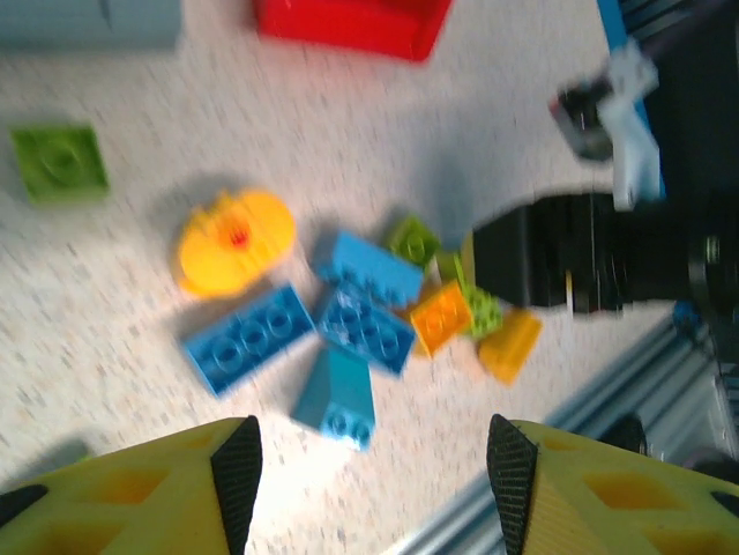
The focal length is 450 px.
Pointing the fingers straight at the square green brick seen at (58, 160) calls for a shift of 14 cm left and 3 cm up.
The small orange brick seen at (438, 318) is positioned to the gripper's right.
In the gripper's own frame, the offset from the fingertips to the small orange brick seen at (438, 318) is 4 cm right, 9 cm down and 19 cm forward.
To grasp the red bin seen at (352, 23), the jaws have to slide left.
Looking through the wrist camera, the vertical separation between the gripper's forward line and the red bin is 9 cm up.
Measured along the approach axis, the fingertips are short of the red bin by 23 cm.
